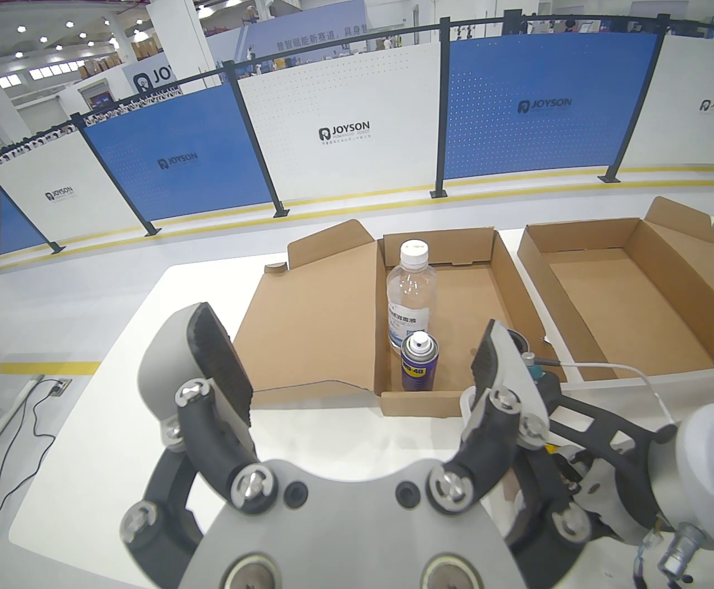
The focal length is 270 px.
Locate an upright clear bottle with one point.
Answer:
[410, 296]

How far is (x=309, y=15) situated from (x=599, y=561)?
299.0 cm

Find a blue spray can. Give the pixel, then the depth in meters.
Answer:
(420, 359), 0.298 meters

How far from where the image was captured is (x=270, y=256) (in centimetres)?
64.9

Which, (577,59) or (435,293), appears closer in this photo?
(435,293)

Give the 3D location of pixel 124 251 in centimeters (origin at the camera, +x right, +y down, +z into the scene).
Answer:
(-225.5, -54.4, 254.7)

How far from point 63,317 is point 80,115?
1663 millimetres

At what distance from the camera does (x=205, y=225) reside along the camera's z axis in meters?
2.602

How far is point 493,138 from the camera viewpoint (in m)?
2.043

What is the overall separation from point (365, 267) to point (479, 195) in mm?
2194

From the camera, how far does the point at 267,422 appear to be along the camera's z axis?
0.374 metres

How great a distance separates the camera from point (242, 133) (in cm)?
209.7

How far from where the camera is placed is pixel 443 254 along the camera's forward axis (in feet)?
1.673

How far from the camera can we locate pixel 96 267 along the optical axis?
7.918 ft

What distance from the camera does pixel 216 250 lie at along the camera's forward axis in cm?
225.8

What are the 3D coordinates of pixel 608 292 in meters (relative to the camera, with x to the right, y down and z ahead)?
(0.432, -0.023, 0.425)

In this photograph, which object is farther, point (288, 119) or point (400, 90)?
point (288, 119)

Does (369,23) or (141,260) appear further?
(141,260)

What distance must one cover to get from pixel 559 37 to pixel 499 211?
1.146 meters

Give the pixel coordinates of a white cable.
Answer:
(599, 365)
